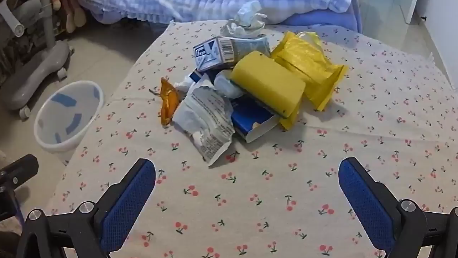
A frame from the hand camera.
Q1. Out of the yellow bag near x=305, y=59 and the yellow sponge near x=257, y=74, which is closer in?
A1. It looks like the yellow sponge is nearer.

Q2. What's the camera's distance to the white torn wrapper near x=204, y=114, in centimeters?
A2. 26.9cm from the camera.

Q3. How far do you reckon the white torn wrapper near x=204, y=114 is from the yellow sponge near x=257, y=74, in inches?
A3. The distance is about 3.2in.

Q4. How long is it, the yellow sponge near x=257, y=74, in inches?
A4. Somewhere around 3.5in.

